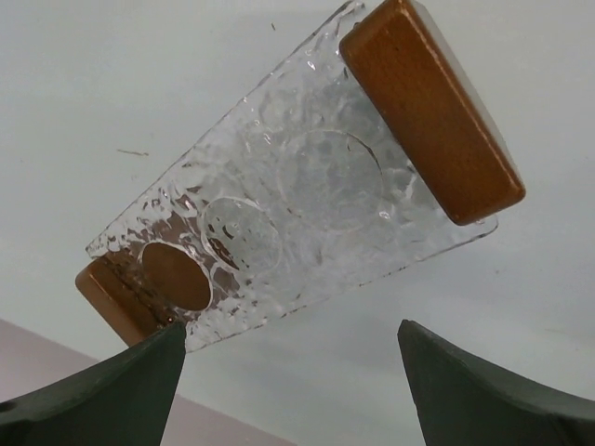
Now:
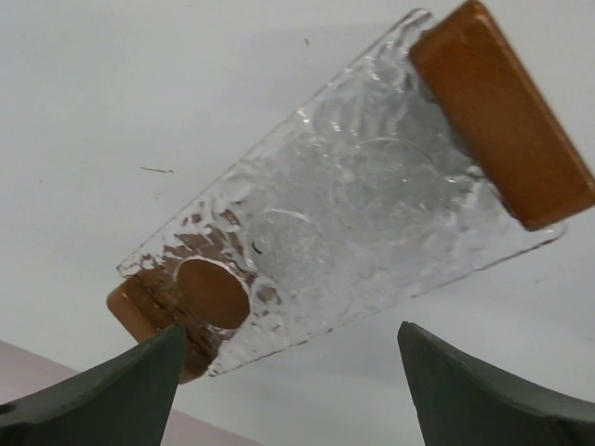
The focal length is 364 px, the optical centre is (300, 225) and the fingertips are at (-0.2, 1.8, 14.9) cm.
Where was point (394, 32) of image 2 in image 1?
[331, 24]
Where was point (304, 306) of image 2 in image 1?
[260, 291]
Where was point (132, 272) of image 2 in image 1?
[100, 254]
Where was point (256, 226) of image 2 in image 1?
[211, 212]
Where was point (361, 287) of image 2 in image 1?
[311, 274]
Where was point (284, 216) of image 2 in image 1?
[236, 203]
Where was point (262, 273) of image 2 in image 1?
[220, 258]
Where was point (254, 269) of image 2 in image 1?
[212, 254]
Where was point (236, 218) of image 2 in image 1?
[193, 204]
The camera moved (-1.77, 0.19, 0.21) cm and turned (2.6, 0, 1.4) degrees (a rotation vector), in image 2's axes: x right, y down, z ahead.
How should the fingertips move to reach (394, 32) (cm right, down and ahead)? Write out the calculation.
In image 1: (331, 24)
Lens distortion: small
With the camera's turn undone = (331, 24) rotated by (-2.6, 0, -1.4) degrees = (326, 44)
Parallax in x = 326 - 394 = -68 px
Pixels from centre = 326 - 300 = 26 px
Depth = (focal length × move right - pixels from centre × move ahead) / parallax = (364 × (-1.77) - 26 × 0.21) / (-68) = (-644.28 - 5.46) / (-68) = -649.74 / (-68) = 9.6 cm
Right of the camera = (x - centre x) × depth / focal length = (394 - 300) × 9.6 / 364 = 2.5 cm
Down from the camera = (y - centre y) × depth / focal length = (32 - 225) × 9.6 / 364 = -5.1 cm
Offset = (right, down, depth) - fingertips = (2.5, -5.1, 9.6) - (-0.2, 1.8, 14.9) = (2.7, -6.9, -5.3) cm
Is that point where the fingertips would close? no
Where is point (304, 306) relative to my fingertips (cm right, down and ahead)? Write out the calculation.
In image 1: (260, 291)
Lens distortion: small
With the camera's turn undone = (260, 291) rotated by (-2.6, 0, -1.4) degrees = (261, 309)
Parallax in x = 261 - 304 = -43 px
Pixels from centre = 261 - 300 = -39 px
Depth = (focal length × move right - pixels from centre × move ahead) / parallax = (364 × (-1.77) - (-39) × 0.21) / (-43) = (-644.28 - (-8.19)) / (-43) = -636.09 / (-43) = 14.8 cm
Right of the camera = (x - centre x) × depth / focal length = (304 - 300) × 14.8 / 364 = 0.2 cm
Down from the camera = (y - centre y) × depth / focal length = (306 - 225) × 14.8 / 364 = 3.3 cm
Offset = (right, down, depth) - fingertips = (0.2, 3.3, 14.8) - (-0.2, 1.8, 14.9) = (0.4, 1.5, -0.1) cm
Is that point where the fingertips would close? yes
